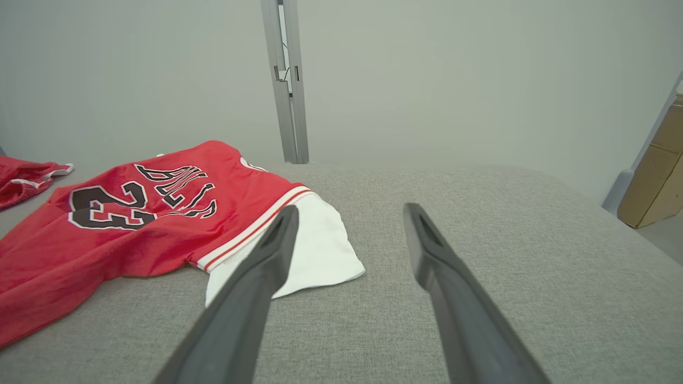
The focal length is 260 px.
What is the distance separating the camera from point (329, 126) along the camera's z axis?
0.734 metres

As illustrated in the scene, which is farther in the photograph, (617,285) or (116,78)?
(116,78)

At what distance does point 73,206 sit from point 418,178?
0.432m

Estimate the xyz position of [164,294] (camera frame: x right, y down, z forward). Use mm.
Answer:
(-154, 91, 227)

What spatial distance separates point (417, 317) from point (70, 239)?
32.4cm

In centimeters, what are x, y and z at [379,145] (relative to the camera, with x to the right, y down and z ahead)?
(11.2, -12.7, 75.2)

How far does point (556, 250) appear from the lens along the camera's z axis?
27.3cm

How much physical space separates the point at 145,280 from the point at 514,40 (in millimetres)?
825

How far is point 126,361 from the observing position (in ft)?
0.601

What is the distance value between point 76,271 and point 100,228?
66 millimetres

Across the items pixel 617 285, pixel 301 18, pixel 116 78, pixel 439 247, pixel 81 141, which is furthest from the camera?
pixel 81 141

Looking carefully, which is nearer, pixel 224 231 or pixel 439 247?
pixel 439 247

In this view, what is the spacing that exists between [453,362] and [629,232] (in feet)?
1.348

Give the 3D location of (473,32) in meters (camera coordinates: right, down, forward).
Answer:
(0.311, -0.370, 0.603)

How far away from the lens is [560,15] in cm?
57.5

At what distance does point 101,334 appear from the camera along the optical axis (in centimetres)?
19.9

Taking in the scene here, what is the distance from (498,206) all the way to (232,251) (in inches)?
12.91

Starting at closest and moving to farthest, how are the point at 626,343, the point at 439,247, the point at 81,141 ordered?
the point at 439,247 → the point at 626,343 → the point at 81,141

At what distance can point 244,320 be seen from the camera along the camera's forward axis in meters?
0.063

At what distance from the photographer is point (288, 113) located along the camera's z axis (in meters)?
0.721

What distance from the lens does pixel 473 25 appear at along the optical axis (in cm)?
59.7

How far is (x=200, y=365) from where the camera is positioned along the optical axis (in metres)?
0.052

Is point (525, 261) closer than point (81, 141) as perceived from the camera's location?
Yes
